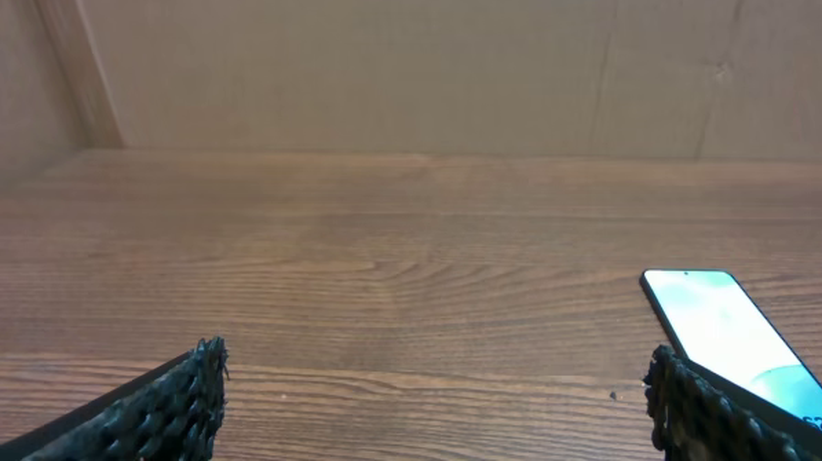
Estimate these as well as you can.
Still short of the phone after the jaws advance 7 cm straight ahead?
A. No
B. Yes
B

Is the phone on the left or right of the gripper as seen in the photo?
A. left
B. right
B

